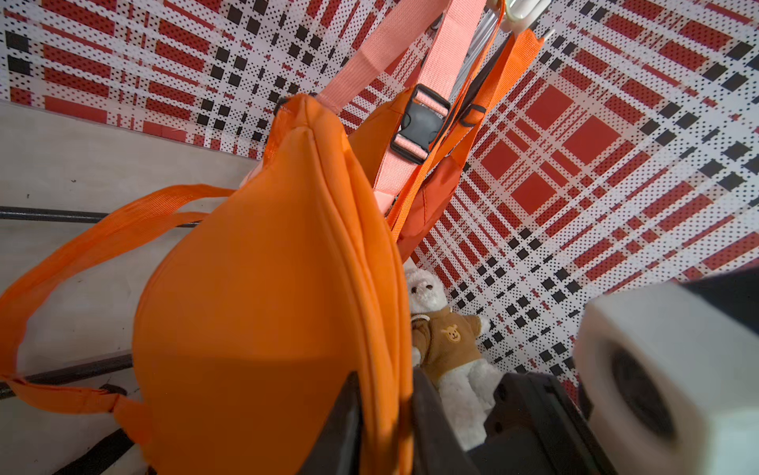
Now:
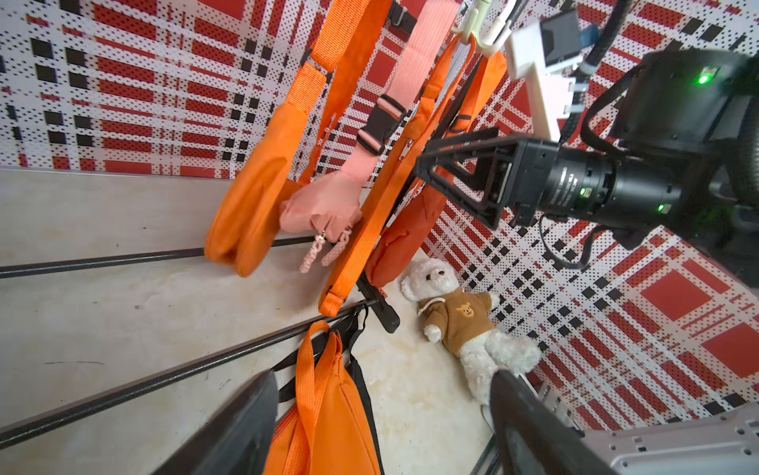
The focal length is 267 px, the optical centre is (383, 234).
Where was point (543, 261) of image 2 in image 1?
[542, 289]
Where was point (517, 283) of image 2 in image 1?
[510, 309]
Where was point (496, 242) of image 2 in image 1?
[492, 262]
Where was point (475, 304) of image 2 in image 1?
[463, 327]
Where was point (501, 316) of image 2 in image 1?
[488, 343]
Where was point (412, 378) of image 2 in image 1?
hidden
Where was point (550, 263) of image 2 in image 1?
[550, 292]
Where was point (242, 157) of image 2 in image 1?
[221, 124]
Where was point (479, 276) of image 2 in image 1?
[469, 296]
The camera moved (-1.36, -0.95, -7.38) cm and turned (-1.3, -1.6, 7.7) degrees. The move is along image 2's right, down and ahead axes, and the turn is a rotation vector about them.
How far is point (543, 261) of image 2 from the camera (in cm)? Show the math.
In image 1: (542, 289)
Lens distortion: small
Without the rotation = (542, 289) rotated by (1.3, 1.6, -7.7) degrees = (557, 261)
Parallax in x = 557 - 543 = 14 px
Pixels from centre = 557 - 383 = 174 px
Depth = (focal length * move right - pixels from centre * move ahead) / parallax = (267 * (-1.36) - 174 * (-7.38)) / 14 = (-363.12 - (-1284.12)) / 14 = 921 / 14 = 65.8 cm
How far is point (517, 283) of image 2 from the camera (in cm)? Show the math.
In image 1: (510, 309)
Lens distortion: small
Without the rotation = (510, 309) rotated by (1.3, 1.6, -7.7) degrees = (527, 285)
Parallax in x = 527 - 517 = 10 px
Pixels from centre = 527 - 383 = 144 px
Depth = (focal length * move right - pixels from centre * move ahead) / parallax = (267 * (-1.36) - 144 * (-7.38)) / 10 = (-363.12 - (-1062.72)) / 10 = 699.6 / 10 = 70.0 cm
